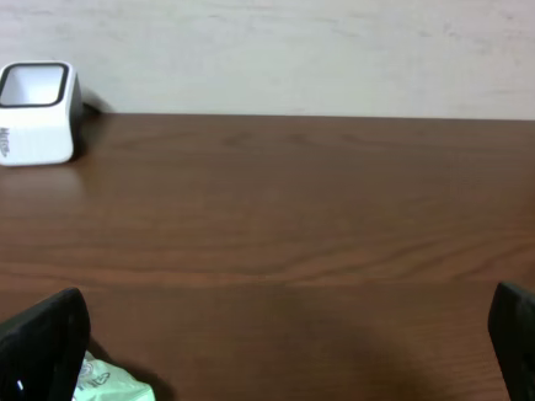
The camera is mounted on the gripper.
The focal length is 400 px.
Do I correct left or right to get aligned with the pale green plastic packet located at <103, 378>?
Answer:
left
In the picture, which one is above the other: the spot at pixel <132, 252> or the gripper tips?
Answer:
the spot at pixel <132, 252>
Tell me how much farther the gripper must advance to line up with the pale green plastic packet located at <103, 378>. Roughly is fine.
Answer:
roughly 3 in
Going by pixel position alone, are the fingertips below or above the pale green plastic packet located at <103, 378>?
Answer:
above
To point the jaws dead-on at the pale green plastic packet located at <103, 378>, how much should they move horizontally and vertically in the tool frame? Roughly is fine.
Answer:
4 in left, 4 in down
